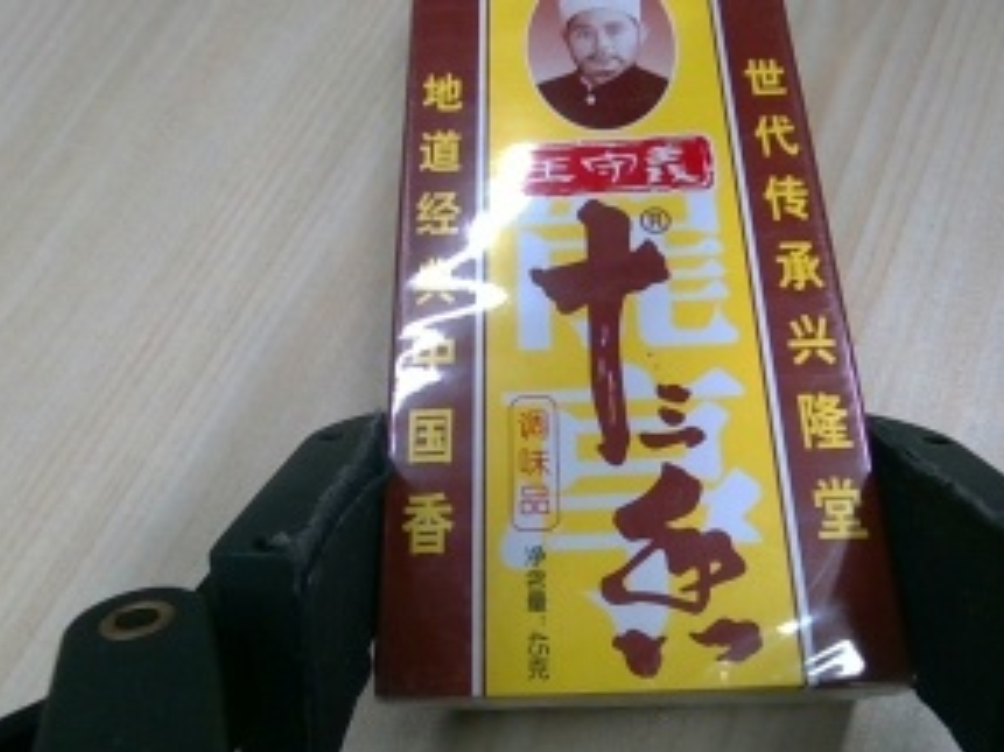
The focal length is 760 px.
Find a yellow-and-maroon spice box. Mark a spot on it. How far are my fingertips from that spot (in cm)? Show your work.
Where the fingertips would meet: at (621, 470), depth ≈ 11.4 cm
Yellow-and-maroon spice box: at (627, 351), depth ≈ 8.5 cm
Forward = object depth − fingertip depth = 8.5 − 11.4 = -2.9 cm
Right of the fingertips ≈ -0.2 cm
Down from the fingertips ≈ -1.5 cm
Total distance = √(forward² + right² + down²) = √((-2.9)² + (-0.2)² + (-1.5)²) = 3.3 cm
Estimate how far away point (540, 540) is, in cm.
7.8
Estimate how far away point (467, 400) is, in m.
0.084
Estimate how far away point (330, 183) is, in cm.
13.6
